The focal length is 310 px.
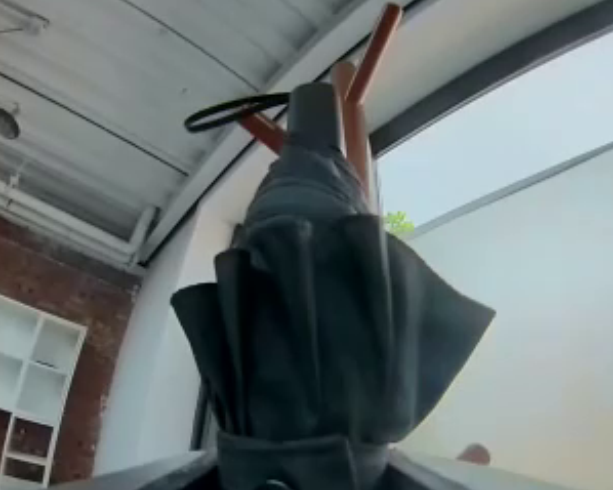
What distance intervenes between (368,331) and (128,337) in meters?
2.515

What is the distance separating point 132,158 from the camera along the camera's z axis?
1987 millimetres

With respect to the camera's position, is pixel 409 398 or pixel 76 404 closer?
pixel 409 398

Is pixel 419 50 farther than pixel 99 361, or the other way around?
pixel 99 361

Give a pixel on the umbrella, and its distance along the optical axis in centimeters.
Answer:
(310, 359), 7.7 centimeters

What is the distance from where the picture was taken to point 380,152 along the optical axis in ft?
4.423

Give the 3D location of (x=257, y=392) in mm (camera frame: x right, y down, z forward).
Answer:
(-14, 41, 79)

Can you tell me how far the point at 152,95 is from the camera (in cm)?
161.4

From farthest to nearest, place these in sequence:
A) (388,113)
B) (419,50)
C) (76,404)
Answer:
(76,404) > (388,113) > (419,50)

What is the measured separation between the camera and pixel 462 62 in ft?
3.531

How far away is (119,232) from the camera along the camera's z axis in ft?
8.023

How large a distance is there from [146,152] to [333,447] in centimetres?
226.7

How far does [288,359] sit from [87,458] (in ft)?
8.522

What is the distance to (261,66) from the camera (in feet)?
4.869

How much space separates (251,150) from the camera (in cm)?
160.0

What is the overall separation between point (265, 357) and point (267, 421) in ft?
0.060

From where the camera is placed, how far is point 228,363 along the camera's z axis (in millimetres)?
81

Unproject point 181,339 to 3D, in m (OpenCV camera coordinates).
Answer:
(-0.624, 0.454, 1.416)
